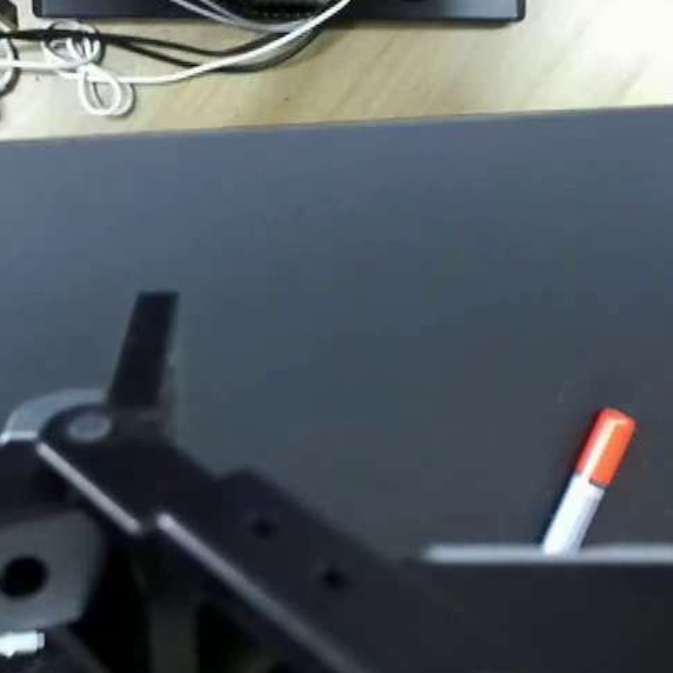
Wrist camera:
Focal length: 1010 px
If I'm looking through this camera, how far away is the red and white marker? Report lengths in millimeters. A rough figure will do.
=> roughly 521 mm
